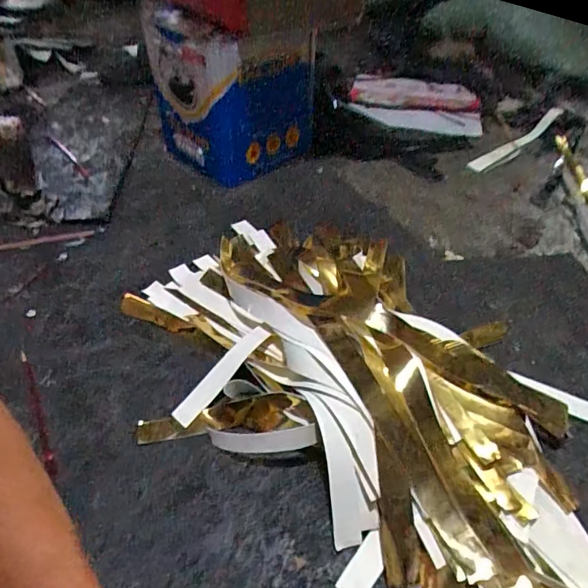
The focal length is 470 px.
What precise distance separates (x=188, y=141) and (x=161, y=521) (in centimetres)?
68.1

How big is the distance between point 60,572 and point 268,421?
0.28 meters

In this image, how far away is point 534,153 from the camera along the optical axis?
1012 mm

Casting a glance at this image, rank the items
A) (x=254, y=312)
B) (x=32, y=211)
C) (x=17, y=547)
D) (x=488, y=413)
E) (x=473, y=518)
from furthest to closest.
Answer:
(x=32, y=211)
(x=254, y=312)
(x=488, y=413)
(x=473, y=518)
(x=17, y=547)

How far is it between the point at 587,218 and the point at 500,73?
0.48 metres

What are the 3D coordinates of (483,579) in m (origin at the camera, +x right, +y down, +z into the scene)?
(0.163, 0.245, 0.399)

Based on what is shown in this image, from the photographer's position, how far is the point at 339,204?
3.235 feet

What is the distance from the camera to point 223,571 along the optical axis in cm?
44.9

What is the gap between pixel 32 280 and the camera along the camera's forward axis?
2.345 feet

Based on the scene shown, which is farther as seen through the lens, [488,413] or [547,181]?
[547,181]

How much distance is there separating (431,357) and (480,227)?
1.278 feet

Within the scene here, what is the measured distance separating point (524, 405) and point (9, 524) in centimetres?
50.0

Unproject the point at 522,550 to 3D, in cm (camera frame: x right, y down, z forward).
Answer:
(20.2, 22.6, 41.1)

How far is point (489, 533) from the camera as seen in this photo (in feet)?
1.36

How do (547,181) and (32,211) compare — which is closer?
(32,211)

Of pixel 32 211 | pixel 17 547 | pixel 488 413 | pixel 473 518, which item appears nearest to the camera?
pixel 17 547

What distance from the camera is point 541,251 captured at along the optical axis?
79.7 cm

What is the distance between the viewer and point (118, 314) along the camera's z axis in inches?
26.92

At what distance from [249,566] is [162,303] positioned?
0.38 m

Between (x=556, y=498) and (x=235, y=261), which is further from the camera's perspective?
(x=235, y=261)

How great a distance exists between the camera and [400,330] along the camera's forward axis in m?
0.55

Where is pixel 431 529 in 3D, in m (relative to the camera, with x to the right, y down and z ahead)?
(0.127, 0.218, 0.431)

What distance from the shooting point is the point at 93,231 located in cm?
78.2
